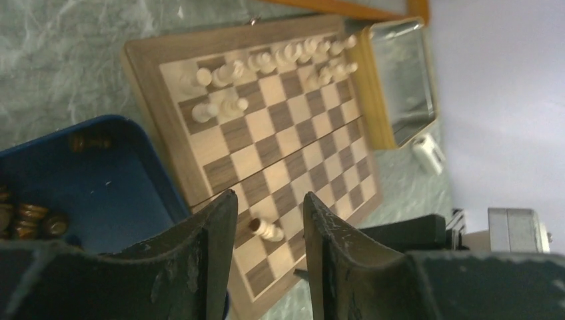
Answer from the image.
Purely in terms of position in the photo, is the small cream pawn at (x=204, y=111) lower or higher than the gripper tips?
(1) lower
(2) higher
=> (2)
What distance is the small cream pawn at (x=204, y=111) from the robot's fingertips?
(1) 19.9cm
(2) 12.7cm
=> (2)
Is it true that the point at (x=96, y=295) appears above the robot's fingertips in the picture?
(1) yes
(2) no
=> (2)
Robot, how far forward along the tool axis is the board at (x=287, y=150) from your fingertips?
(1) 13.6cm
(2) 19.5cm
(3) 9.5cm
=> (1)
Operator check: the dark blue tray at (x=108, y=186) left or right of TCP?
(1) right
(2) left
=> (2)
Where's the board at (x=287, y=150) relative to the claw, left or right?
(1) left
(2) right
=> (2)
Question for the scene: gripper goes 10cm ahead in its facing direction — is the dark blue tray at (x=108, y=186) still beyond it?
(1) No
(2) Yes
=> (1)
